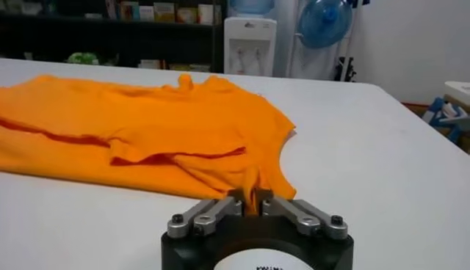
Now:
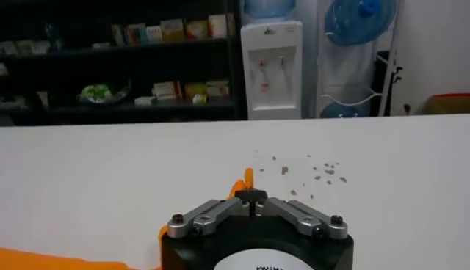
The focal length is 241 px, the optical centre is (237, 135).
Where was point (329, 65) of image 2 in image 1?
[299, 64]
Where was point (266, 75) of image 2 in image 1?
[243, 63]
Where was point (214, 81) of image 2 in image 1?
[197, 64]
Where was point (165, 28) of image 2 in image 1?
[158, 9]
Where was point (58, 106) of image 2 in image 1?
hidden
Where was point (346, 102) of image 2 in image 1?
hidden
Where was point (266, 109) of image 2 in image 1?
hidden
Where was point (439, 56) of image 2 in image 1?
[388, 69]
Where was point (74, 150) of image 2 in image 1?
[85, 76]
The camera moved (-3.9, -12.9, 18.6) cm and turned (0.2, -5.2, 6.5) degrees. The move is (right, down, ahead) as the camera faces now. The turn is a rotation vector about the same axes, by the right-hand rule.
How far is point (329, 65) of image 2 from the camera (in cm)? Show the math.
Match in image 1: (299, 64)
Lens distortion: small
With the camera's turn undone = (299, 64) rotated by (-0.2, 5.2, -6.5) degrees = (314, 55)
Disparity in x = 314 - 329 = -15 px
Pixels from centre = 314 - 237 = 77 px
Depth = (focal length * move right - pixels from centre * move ahead) / disparity = (241 * (-3.9) - 77 * 18.6) / (-15) = (-939.9 - 1432.2) / (-15) = -2372.1 / (-15) = 158.1 cm
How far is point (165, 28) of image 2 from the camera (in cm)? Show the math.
Match in image 1: (158, 9)
Lens distortion: small
With the camera's turn undone = (158, 9) rotated by (-0.2, 5.2, -6.5) degrees = (169, 22)
Disparity in y = 22 - 28 = -6 px, too small to triangulate
Estimated depth ~ 149.0 cm
